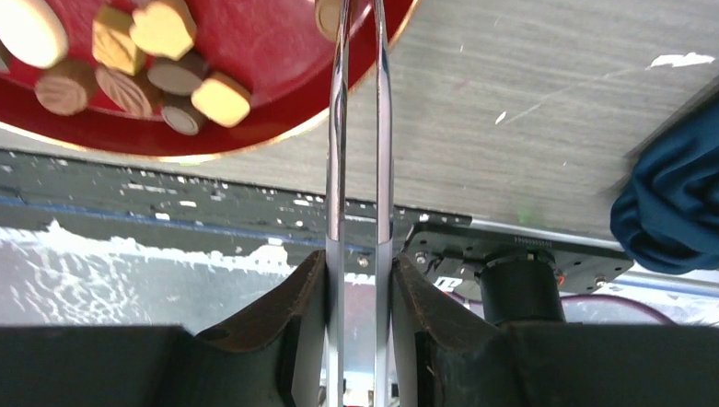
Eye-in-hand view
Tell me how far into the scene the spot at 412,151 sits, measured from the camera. 0.261 m
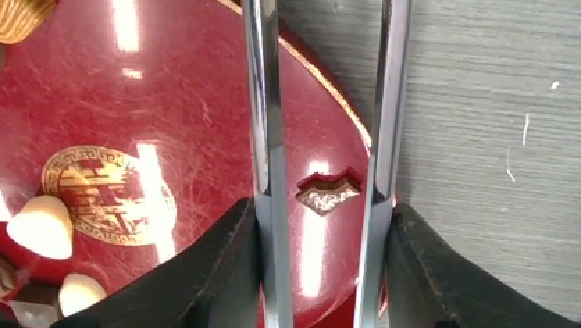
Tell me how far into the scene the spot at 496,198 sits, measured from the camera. 0.282 m
